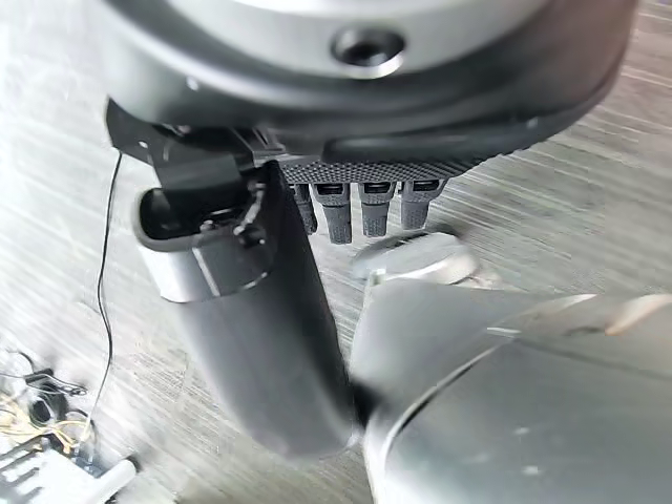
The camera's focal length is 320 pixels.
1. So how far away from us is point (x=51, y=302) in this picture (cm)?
93.0 cm
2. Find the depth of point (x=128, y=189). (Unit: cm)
79.8 cm
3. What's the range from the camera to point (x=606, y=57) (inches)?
2.0 in
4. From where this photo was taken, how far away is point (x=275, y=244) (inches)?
2.4 in
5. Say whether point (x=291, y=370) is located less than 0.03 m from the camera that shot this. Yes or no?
no
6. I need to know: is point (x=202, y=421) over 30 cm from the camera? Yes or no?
yes
